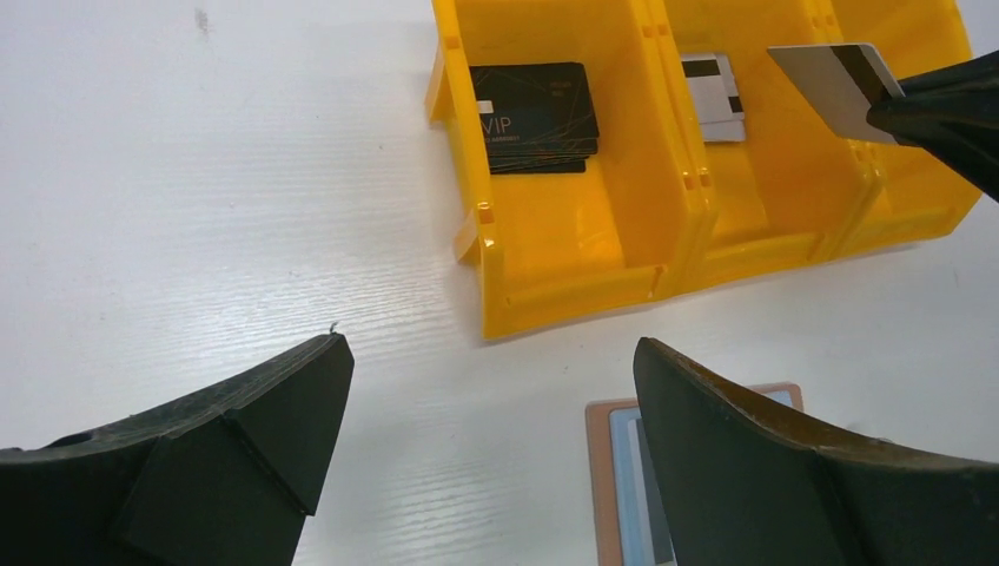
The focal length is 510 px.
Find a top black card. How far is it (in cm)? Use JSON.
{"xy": [535, 105], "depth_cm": 32.6}
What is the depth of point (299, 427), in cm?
11.4
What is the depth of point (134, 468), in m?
0.064
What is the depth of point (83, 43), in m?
0.279
